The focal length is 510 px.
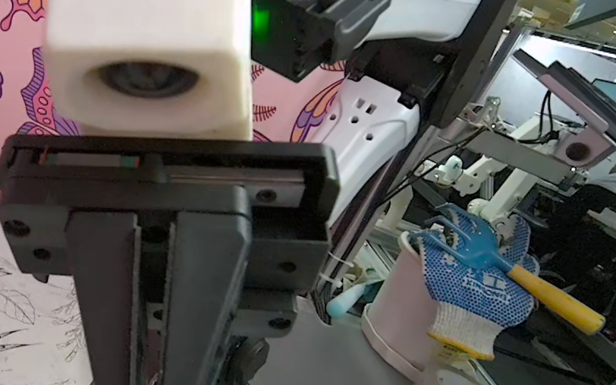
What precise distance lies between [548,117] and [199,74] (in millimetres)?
856

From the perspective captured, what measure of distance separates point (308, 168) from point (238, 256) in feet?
0.122

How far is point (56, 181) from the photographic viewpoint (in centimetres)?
13.2

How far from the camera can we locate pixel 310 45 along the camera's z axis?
23.8 centimetres

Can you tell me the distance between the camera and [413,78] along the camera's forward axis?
1.528 feet

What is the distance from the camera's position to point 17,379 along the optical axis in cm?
39.8

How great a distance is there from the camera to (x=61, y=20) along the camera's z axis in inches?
2.72

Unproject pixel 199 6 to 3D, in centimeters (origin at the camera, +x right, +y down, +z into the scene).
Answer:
(-1.6, -2.5, 7.4)

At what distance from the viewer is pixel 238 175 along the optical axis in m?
0.153

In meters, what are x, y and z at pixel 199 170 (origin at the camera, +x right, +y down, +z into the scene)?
(-0.033, -0.006, 0.150)

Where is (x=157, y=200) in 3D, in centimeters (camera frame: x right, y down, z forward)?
(-4.1, 0.2, 13.4)

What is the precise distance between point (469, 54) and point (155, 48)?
16.17 inches

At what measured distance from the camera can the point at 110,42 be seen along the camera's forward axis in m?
0.070

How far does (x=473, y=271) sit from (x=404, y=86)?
0.324 m

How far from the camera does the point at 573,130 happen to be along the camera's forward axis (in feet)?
2.691

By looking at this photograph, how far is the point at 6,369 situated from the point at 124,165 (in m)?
0.370

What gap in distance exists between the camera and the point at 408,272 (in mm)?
777
